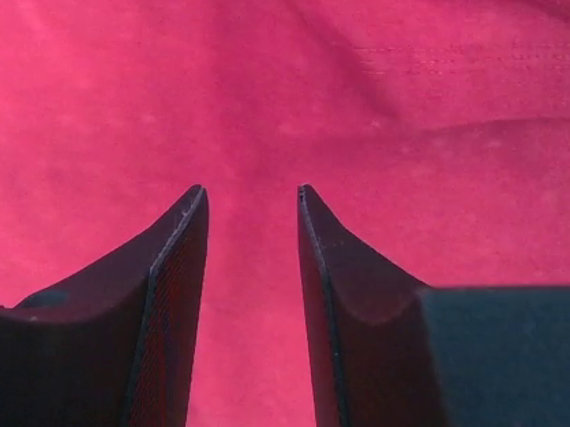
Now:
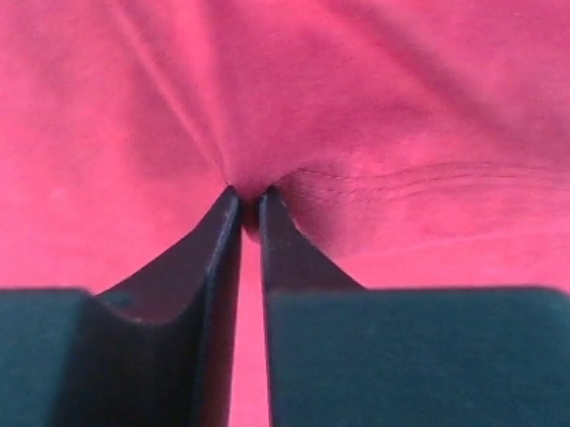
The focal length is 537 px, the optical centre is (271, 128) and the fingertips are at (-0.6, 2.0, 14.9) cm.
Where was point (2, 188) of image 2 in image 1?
[104, 114]
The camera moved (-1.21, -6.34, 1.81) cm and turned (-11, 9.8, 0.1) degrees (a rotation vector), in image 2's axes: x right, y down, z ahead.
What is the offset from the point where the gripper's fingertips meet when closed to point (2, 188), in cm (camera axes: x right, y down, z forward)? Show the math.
In image 1: (104, 114)
Lens distortion: small
Without the rotation = (104, 114) rotated by (11, -9.8, -0.1) degrees = (-10, 4)
Parallax in y = 4 - 188 = -184 px
Pixels from centre = 4 - 128 = -124 px
Depth = (focal length · move down - pixels from centre · move ahead) / parallax = (537 · (-6.34) - (-124) · 1.81) / (-184) = (-3404.58 - (-224.44)) / (-184) = -3180.14 / (-184) = 17.3 cm
Right of the camera = (x - centre x) · depth / focal length = (2 - 271) · 17.3 / 537 = -8.7 cm
Down from the camera = (y - centre y) · depth / focal length = (188 - 128) · 17.3 / 537 = 1.9 cm
From the fingertips = (right, down, depth) - fingertips = (-8.7, 1.9, 17.3) - (-0.6, 2.0, 14.9) = (-8.1, -0.1, 2.4) cm
Between the fingers? no
